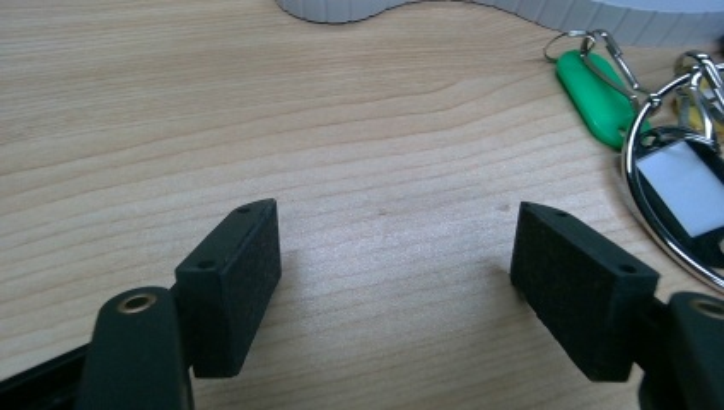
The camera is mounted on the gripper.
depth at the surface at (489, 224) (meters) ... 0.153
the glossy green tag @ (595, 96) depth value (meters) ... 0.184
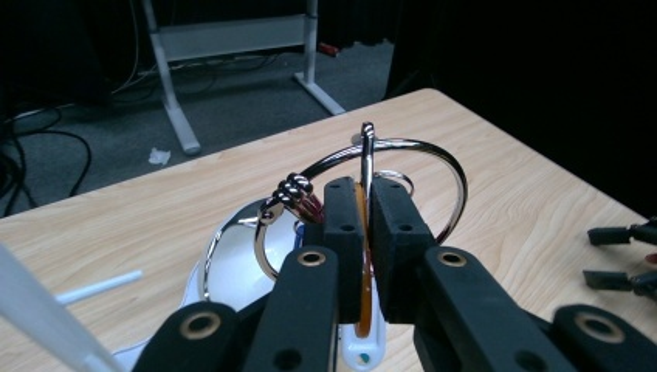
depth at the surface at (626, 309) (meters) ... 0.368
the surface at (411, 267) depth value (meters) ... 0.079
